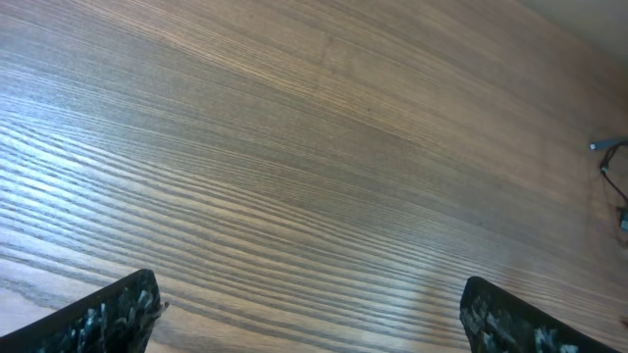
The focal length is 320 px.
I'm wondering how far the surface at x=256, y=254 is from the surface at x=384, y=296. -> 137 millimeters
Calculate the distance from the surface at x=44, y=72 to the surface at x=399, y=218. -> 359 millimeters
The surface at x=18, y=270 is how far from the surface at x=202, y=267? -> 124 millimeters
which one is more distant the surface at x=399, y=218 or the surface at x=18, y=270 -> The surface at x=399, y=218
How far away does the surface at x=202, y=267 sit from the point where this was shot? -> 267 millimeters
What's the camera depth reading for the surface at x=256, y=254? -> 287 millimeters
